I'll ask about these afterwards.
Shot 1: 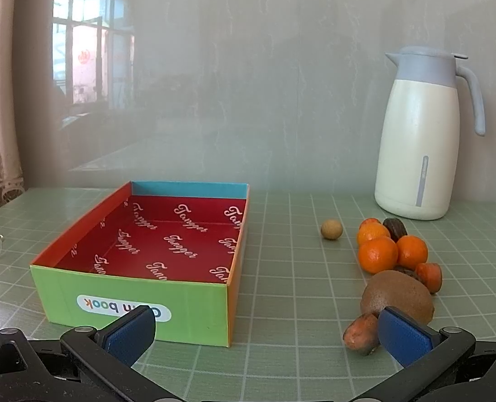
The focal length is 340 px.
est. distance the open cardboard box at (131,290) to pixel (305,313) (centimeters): 14.7
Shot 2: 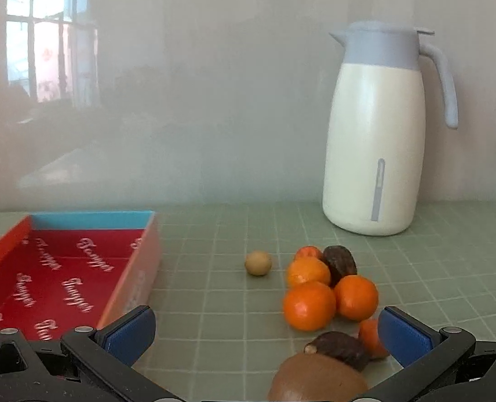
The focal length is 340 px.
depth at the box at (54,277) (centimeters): 32.4
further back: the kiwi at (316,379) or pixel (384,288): pixel (384,288)
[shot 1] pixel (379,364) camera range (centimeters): 21.4
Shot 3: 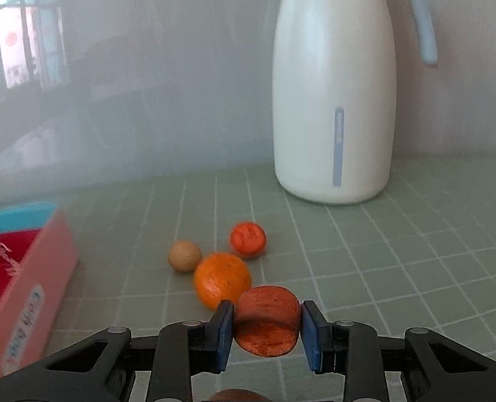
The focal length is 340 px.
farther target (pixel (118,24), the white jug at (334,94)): pixel (118,24)
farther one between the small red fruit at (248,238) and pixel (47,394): small red fruit at (248,238)
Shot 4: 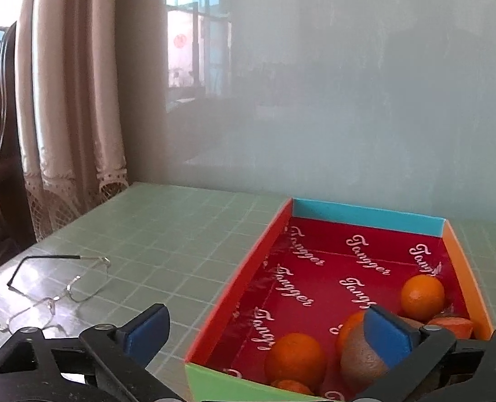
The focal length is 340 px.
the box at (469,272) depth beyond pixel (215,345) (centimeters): 2.9
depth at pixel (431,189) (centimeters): 46.2
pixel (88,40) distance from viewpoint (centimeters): 51.9
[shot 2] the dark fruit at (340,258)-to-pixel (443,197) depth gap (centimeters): 21.2
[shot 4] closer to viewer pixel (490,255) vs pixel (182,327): pixel (182,327)
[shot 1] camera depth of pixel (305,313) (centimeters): 27.9
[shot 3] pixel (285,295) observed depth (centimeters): 13.7
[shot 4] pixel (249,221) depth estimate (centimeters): 43.4
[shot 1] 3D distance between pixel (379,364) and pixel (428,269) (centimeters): 12.4
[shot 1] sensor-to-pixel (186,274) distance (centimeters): 33.5
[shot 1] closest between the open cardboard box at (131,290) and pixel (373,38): open cardboard box at (131,290)
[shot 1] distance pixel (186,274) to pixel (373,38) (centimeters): 49.2
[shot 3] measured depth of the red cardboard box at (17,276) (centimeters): 18.1
